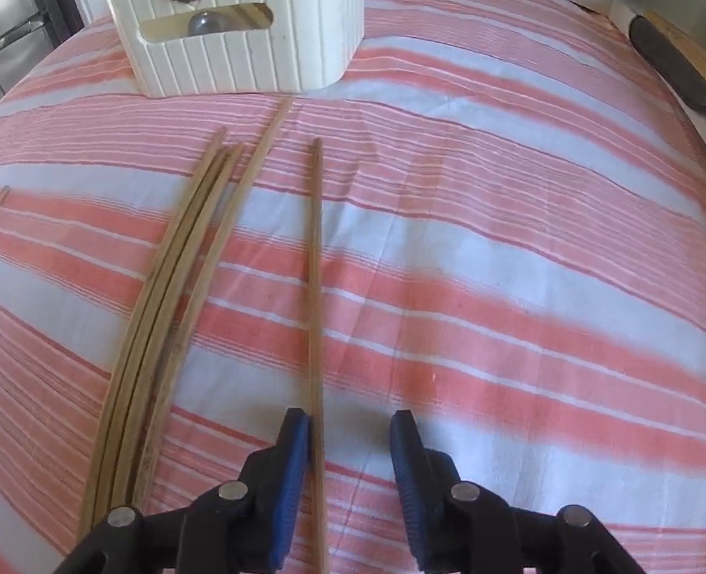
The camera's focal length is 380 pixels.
camera depth of the spot at pixel [92, 524]:
9.6 cm.
the spot at pixel [144, 175] z distance from camera:
18.4 cm.
the spot at pixel [309, 99]/the spot at pixel [529, 305] closer to camera:
The spot at pixel [529, 305].
the spot at pixel [554, 103] range from camera:
22.0 cm.
the spot at pixel [469, 545] range from camera:
5.4 cm.
the spot at pixel [340, 62] camera depth:
21.2 cm.
